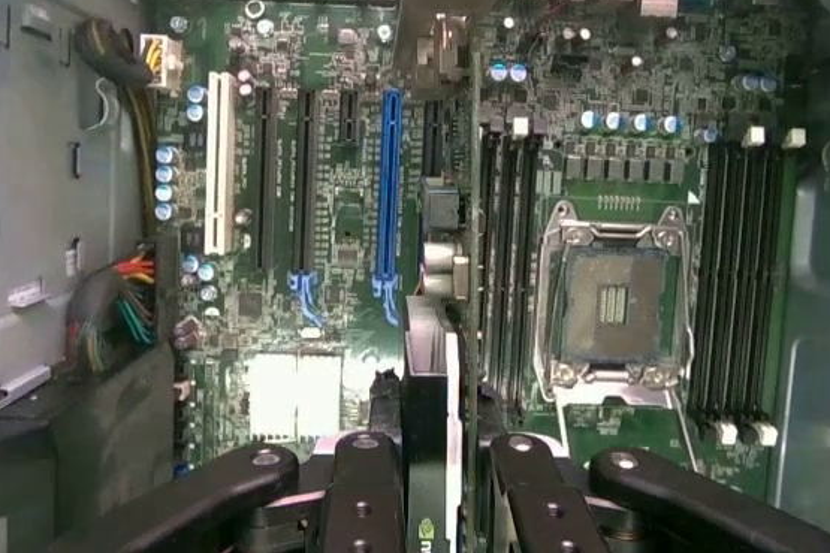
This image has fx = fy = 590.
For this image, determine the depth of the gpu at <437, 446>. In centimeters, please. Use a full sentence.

Judging by eye, the gpu at <437, 446> is 11.9 cm from the camera.

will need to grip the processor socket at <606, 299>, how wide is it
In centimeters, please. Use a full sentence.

A grasp on the processor socket at <606, 299> requires a jaw opening of about 7.8 cm.

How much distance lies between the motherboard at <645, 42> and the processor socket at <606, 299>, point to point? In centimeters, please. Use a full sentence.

Taking depth into account, the motherboard at <645, 42> and the processor socket at <606, 299> are 13.0 cm apart.

